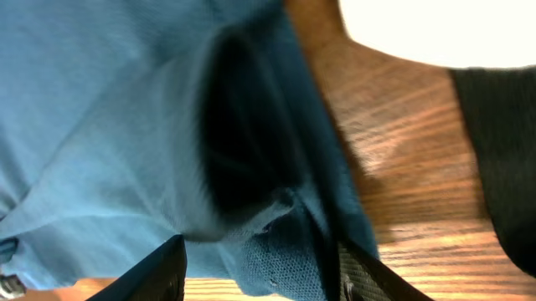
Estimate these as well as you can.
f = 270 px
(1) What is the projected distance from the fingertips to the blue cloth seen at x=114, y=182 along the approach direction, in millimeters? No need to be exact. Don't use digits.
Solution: Sixty-four millimetres
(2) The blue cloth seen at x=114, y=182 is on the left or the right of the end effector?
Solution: Left
